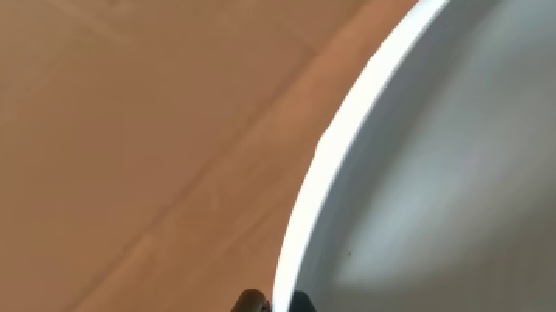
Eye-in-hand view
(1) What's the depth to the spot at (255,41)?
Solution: 635 mm
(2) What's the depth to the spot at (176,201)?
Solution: 769 mm
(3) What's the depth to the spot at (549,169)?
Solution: 123 mm
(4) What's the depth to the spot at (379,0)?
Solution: 603 mm
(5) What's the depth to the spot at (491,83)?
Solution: 110 mm
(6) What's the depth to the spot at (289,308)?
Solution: 85 mm
